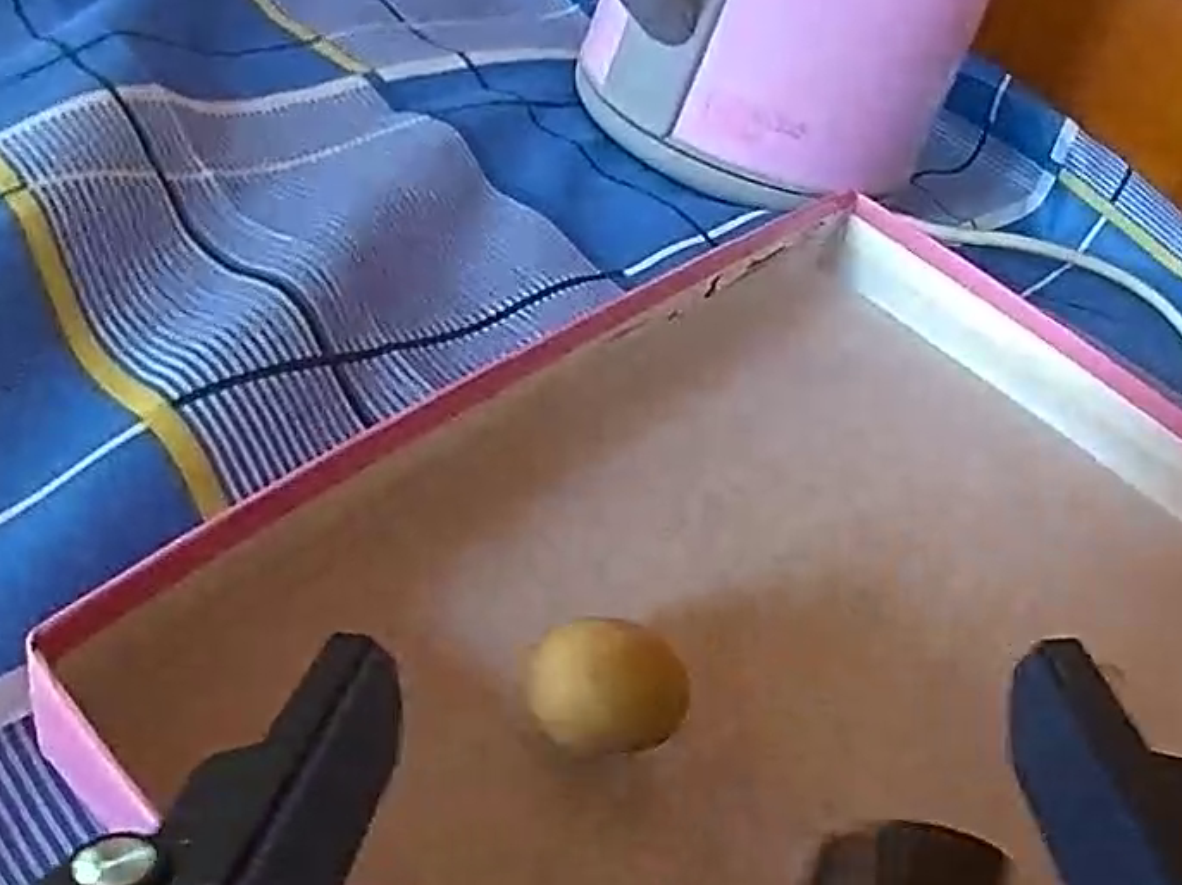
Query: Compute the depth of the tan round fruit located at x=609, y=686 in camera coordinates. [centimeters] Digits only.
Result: 16.5
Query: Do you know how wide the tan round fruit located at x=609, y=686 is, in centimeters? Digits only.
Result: 2.7
